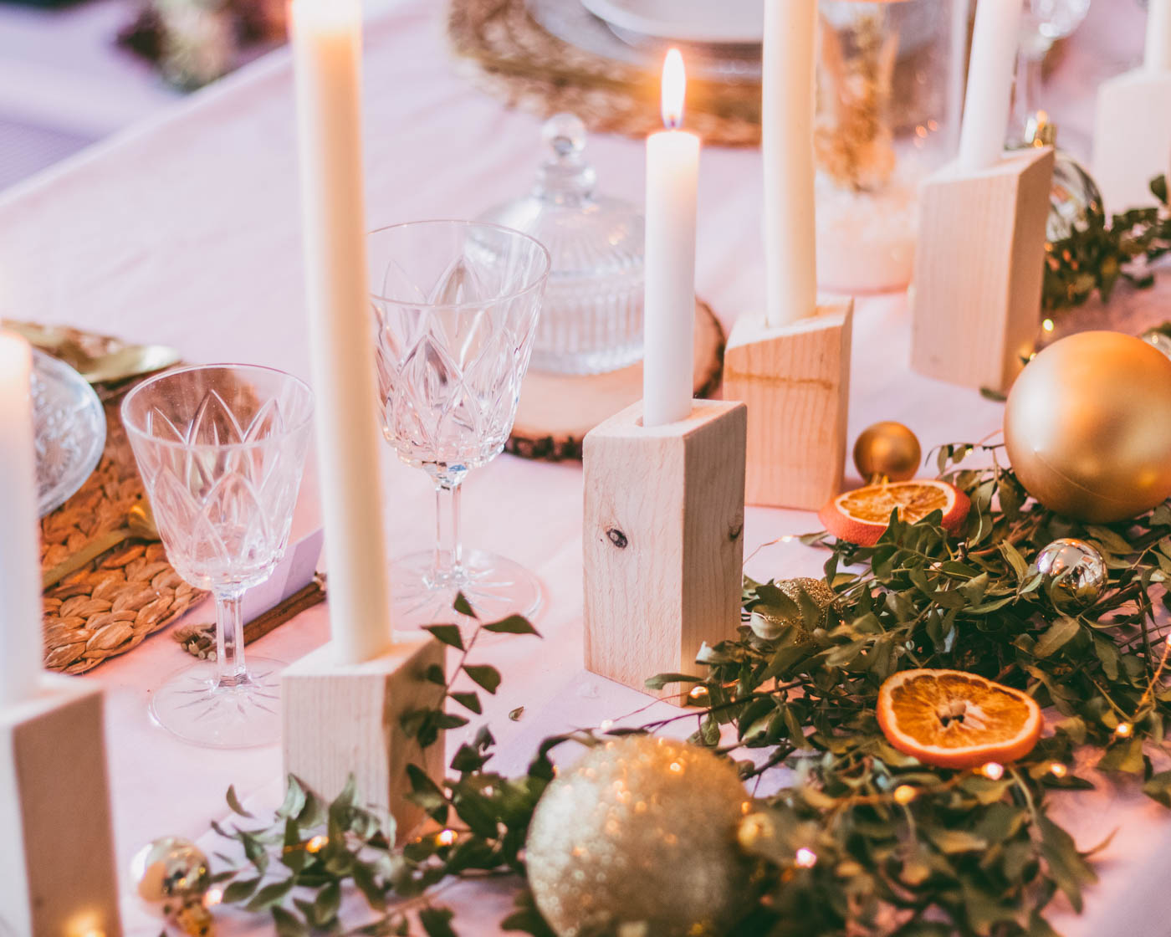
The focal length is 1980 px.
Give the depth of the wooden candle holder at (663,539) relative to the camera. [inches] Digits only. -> 28.4
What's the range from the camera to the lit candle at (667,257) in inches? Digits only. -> 27.9
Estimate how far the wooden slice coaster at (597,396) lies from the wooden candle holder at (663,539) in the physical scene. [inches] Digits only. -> 8.8
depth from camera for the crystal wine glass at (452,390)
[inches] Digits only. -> 30.8
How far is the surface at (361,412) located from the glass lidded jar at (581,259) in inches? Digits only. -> 13.2
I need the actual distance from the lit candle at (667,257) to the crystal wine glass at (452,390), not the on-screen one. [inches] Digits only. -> 4.7
